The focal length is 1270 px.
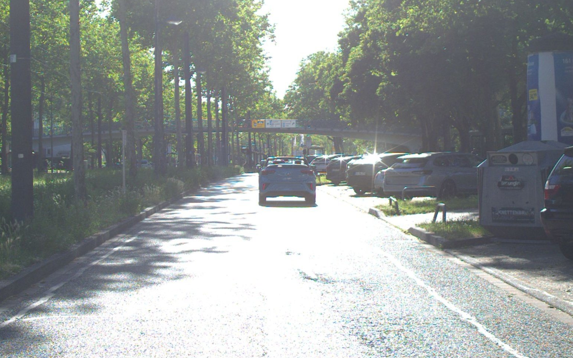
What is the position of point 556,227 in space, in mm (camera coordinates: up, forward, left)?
(-638, 16783, -3556)

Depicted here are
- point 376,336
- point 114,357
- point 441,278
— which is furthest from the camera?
point 441,278

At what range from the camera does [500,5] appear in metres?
48.7

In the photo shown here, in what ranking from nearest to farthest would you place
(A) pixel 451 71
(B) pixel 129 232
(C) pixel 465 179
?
1. (B) pixel 129 232
2. (C) pixel 465 179
3. (A) pixel 451 71

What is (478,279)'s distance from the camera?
1621 centimetres

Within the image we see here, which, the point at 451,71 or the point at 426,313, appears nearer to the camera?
the point at 426,313

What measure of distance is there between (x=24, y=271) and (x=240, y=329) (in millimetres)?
4027

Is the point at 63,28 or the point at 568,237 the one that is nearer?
the point at 568,237

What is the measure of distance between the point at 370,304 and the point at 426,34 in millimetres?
42527

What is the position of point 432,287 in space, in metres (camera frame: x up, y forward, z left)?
(-1.28, 15.12, -1.73)

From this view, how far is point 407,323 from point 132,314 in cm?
263

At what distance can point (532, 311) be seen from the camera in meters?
12.9

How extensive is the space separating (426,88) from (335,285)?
4379cm

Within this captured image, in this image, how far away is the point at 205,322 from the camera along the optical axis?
11.7 m

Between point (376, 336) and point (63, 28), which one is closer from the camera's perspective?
point (376, 336)

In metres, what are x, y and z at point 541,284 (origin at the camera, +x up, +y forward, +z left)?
(-1.26, 15.30, -3.07)

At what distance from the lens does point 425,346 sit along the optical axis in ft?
34.0

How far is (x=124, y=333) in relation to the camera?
10983 mm

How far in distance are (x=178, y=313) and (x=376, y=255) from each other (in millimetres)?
7709

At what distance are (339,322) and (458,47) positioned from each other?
156 ft

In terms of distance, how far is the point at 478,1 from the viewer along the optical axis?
48.3 metres

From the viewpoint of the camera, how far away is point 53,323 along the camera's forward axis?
454 inches

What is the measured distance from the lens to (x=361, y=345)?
10409 millimetres
